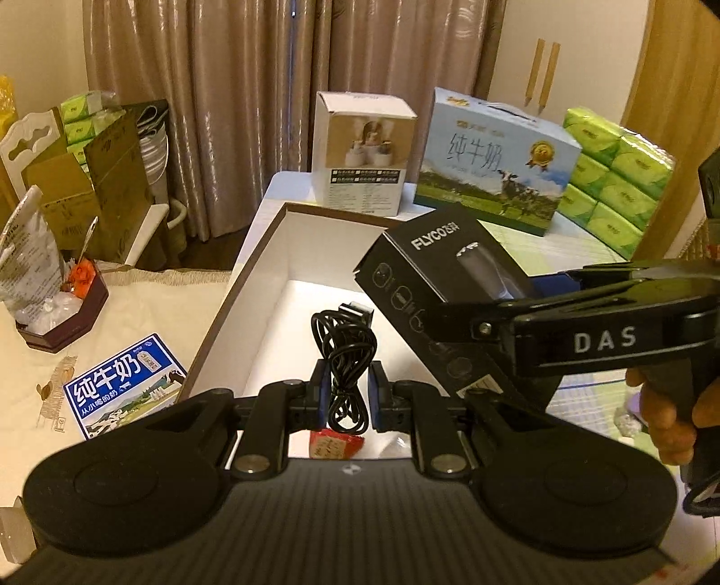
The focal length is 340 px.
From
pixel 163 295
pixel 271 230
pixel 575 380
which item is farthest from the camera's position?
pixel 163 295

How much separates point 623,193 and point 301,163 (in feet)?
4.077

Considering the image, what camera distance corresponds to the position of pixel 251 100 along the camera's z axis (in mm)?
1214

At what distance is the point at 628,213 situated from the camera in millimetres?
517

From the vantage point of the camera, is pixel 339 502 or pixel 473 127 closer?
pixel 339 502

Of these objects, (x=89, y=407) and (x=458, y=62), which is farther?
(x=458, y=62)

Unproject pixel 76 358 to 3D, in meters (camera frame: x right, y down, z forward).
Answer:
(-0.643, 0.169, 0.570)

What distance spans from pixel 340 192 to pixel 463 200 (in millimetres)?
227

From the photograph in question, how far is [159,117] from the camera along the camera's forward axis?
101.9 centimetres

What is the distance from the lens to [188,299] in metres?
0.731

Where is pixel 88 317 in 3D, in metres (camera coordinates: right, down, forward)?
(-0.643, 0.076, 0.630)

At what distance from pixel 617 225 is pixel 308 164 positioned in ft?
4.098

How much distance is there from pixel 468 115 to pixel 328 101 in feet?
0.729

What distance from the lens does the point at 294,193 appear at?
1.895ft

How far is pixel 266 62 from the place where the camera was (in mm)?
1101

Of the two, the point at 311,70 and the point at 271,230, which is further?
the point at 311,70

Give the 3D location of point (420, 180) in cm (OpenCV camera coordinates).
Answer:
(11.9, -18.6, 56.3)

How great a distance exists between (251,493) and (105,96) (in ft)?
4.286

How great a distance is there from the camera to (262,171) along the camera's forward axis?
1.456 metres

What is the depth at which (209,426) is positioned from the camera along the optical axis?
70 mm

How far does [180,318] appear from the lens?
2.247 feet

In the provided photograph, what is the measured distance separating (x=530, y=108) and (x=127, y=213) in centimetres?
135.3

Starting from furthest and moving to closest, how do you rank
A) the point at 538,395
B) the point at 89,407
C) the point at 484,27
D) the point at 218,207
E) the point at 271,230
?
1. the point at 218,207
2. the point at 484,27
3. the point at 89,407
4. the point at 271,230
5. the point at 538,395
